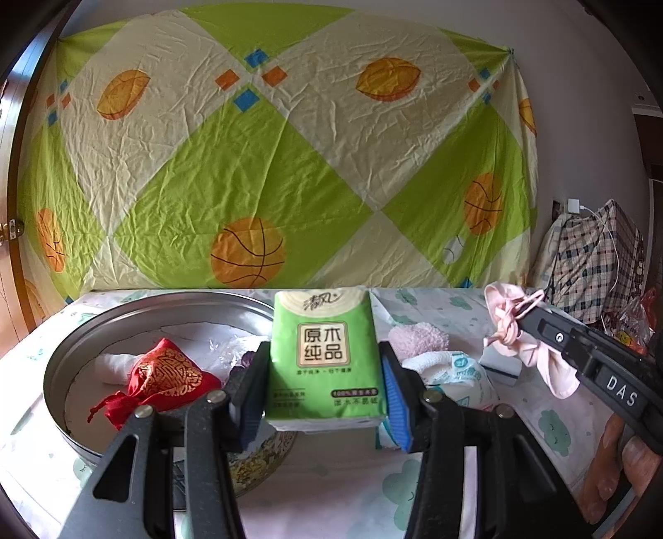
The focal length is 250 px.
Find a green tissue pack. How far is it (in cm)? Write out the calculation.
Location: (325, 371)
Edge pixels: (271, 362), (379, 357)
Size in the image = √((379 - 271)² + (362 - 357)²) = 108 px
Real size ≈ 4.6 cm
Distance = focal length · real size / size in the image = 250 · 4.6 / 108 = 10.6 cm
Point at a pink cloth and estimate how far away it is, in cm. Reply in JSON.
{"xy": [505, 300], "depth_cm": 14.0}
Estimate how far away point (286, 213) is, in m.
0.444
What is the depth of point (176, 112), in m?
0.335
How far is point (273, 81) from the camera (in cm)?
35.1
